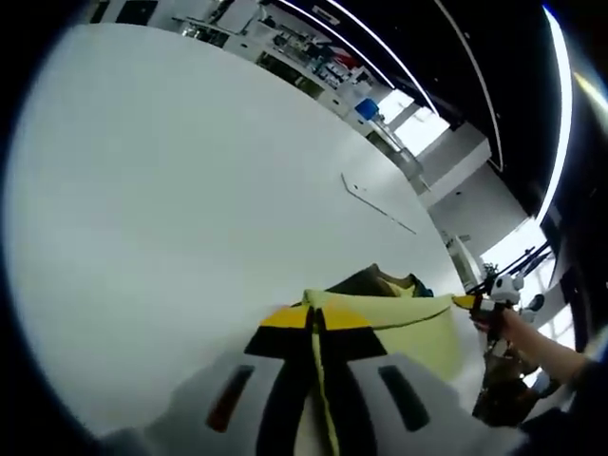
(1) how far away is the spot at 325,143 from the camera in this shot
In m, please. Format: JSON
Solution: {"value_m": 0.441}
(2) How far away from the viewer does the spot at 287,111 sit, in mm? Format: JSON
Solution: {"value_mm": 424}
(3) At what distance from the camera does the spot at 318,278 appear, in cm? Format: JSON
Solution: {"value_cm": 18.7}
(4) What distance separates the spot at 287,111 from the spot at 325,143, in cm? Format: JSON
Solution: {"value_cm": 12.3}
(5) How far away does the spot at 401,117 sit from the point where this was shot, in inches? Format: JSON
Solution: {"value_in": 219.8}
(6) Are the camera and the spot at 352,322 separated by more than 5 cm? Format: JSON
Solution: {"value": true}
